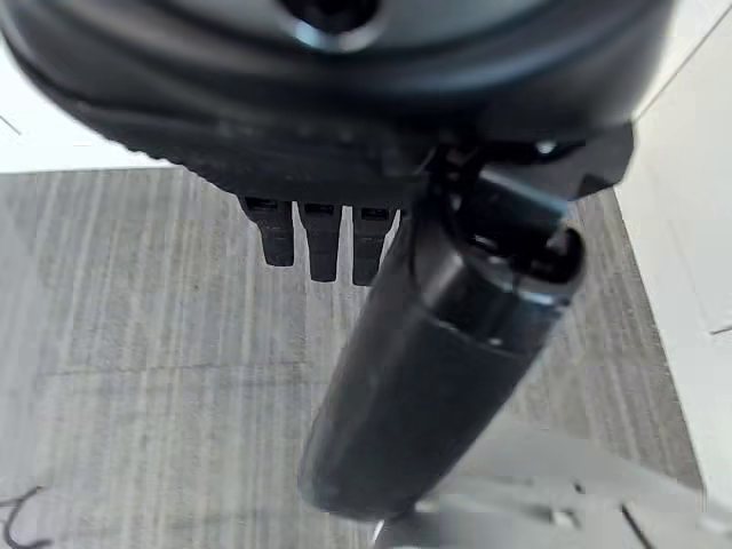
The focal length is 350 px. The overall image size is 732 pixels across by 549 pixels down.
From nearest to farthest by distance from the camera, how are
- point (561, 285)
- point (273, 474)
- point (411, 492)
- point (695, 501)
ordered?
point (561, 285)
point (411, 492)
point (695, 501)
point (273, 474)

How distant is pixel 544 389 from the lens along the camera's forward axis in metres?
0.632

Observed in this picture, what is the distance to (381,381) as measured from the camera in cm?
6.9

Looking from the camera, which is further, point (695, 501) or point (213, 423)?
point (213, 423)

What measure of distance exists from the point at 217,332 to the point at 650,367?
803 millimetres

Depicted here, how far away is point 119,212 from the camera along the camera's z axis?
726 mm

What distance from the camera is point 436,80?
0.139 feet

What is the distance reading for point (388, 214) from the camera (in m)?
0.102

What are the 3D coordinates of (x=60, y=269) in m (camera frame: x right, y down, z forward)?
(-0.647, -0.038, 0.698)

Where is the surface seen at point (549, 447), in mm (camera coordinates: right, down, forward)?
(69, 66, 144)

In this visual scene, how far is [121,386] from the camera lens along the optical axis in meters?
0.640

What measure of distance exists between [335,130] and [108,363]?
0.803 metres

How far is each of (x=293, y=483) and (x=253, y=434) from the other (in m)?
0.110

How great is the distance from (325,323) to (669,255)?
2.214ft

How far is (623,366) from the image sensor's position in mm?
637

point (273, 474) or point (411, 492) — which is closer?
point (411, 492)

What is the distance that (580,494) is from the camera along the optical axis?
0.415 ft

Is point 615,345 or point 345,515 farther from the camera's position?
point 615,345

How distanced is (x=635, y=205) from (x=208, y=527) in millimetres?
1027

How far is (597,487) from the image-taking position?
13.2 cm

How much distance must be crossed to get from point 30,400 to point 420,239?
90.0 centimetres

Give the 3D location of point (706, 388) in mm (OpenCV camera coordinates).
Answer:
(572, 176, 610)

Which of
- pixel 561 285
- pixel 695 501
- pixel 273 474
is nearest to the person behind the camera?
pixel 561 285
